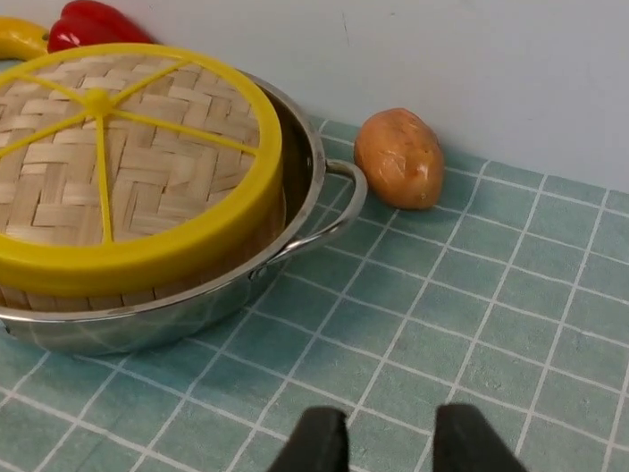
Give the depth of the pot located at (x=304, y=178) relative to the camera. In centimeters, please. approx. 55.9 cm
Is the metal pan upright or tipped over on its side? The metal pan is sitting upright.
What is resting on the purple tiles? The tiles are actually grey-green rather than purple, and a metal pan and a brown potato-like object are among the things on them.
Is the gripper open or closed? The gripper is open, with a gap between its two dark fingers.
